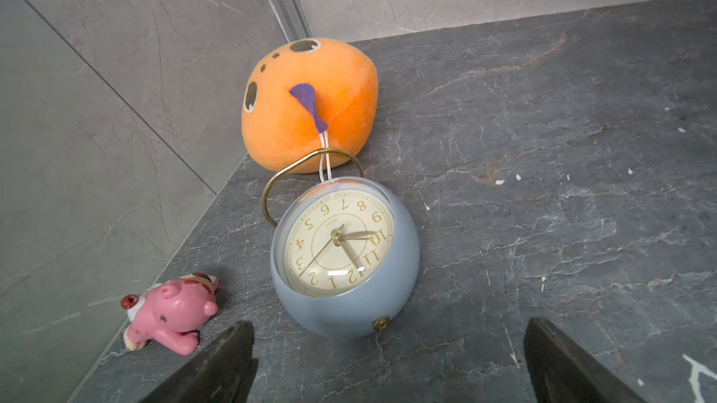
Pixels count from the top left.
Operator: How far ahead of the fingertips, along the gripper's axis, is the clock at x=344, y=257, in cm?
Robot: The clock at x=344, y=257: 5.5 cm.
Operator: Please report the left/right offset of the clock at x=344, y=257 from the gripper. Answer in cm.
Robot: My estimate is 2.5 cm to the left.
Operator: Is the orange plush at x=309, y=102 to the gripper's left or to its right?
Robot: Looks like left.
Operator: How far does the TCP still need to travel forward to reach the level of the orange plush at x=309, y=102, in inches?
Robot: Looks like 5.0 in.
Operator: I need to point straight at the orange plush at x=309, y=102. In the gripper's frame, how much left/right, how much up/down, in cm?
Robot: It's 5.4 cm to the left and 5.1 cm up.
